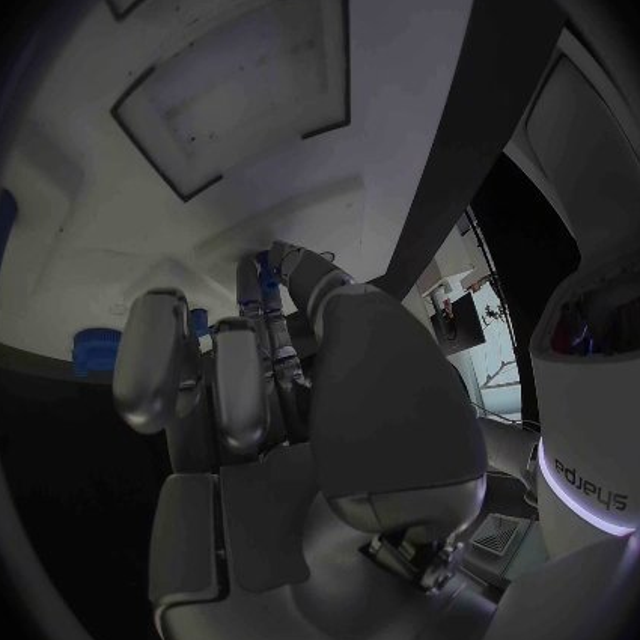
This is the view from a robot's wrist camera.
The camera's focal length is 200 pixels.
Query: Relative to the camera, is the surface at 452,173 farther off than the surface at 148,241?
A: Yes
B: No
Result: A: Yes
Query: depth of the surface at 444,342
A: 132.8in
B: 65.2in
Result: B: 65.2in
Query: Between the surface at 444,342 and the surface at 264,238, what's the distance?
A: 76.7in
B: 21.2in
C: 11.2in
D: 40.4in
Result: A: 76.7in
Query: I want to know how far the surface at 250,211 is from the surface at 332,198.
A: 0.6in
B: 1.8in
C: 3.3in
D: 1.0in
Result: B: 1.8in
Query: Guess how far the surface at 178,252 is from the lens.
A: 8.0in
B: 4.1in
C: 2.1in
D: 1.1in
Result: B: 4.1in
Query: How far from the camera would you say the surface at 264,238 is?
A: 2.3in
B: 4.7in
Result: B: 4.7in
Query: How far does the camera sit from the surface at 250,211?
A: 4.0in
B: 6.6in
Result: A: 4.0in
Query: Please determine how far apart the surface at 148,241 and the surface at 178,252 are.
A: 6.8in
B: 1.6in
C: 3.3in
D: 0.8in
Result: D: 0.8in
